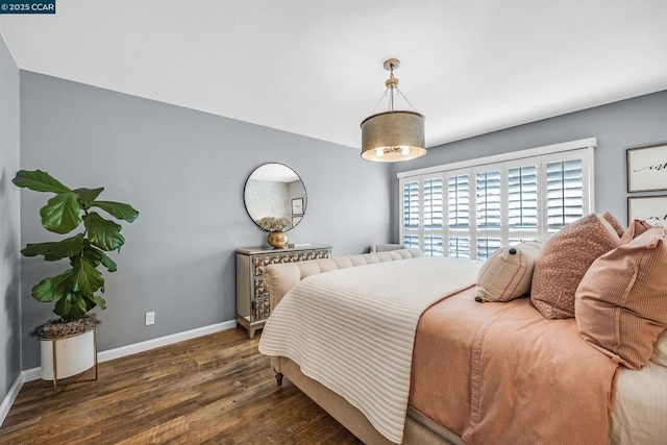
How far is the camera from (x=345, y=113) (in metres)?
3.13

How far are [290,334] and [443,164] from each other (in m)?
3.64

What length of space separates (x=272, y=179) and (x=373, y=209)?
1978 millimetres

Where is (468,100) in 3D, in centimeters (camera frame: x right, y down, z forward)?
(140, -127, 283)

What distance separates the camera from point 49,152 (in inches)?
88.9

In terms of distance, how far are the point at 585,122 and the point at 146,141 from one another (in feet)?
15.4

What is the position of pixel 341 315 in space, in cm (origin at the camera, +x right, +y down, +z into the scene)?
(4, 50, 147)

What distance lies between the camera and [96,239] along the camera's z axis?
1.88m

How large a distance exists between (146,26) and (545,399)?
9.00ft

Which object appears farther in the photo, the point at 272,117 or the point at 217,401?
the point at 272,117

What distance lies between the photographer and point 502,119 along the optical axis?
3352 millimetres

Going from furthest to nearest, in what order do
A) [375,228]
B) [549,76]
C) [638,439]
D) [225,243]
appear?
1. [375,228]
2. [225,243]
3. [549,76]
4. [638,439]

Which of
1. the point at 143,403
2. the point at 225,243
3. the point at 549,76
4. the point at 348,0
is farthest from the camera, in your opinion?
the point at 225,243

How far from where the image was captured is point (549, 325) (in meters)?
1.03

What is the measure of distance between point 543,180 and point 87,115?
15.8 feet

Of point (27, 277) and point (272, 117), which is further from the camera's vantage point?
point (272, 117)

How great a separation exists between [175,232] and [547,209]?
4224 mm

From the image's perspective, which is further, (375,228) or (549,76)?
(375,228)

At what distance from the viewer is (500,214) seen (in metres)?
3.65

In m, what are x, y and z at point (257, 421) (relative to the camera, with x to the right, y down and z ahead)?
(-0.45, 1.20, 1.64)

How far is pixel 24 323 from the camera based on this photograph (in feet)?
6.98

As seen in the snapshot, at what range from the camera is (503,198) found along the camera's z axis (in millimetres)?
3631

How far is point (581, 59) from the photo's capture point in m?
2.13
